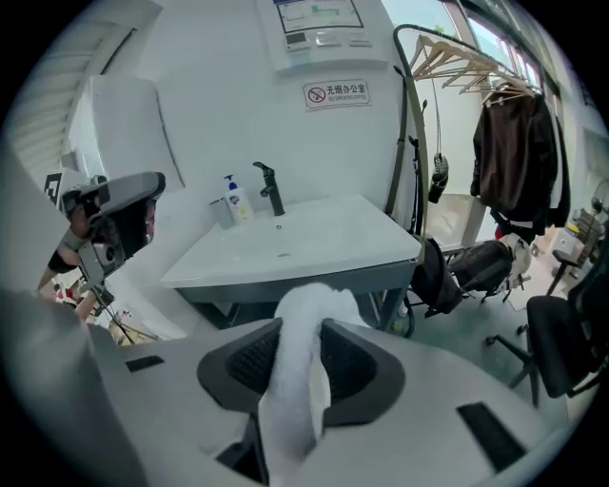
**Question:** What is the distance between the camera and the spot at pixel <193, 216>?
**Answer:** 57.8 cm.

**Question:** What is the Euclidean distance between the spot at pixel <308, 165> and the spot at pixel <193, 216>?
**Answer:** 58.0 cm.

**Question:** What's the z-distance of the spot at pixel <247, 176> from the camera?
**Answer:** 58.7 cm.

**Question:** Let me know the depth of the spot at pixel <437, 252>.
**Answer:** 50.6 cm.

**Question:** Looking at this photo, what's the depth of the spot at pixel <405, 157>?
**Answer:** 45.0 cm.

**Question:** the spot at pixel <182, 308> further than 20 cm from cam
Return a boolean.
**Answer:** True

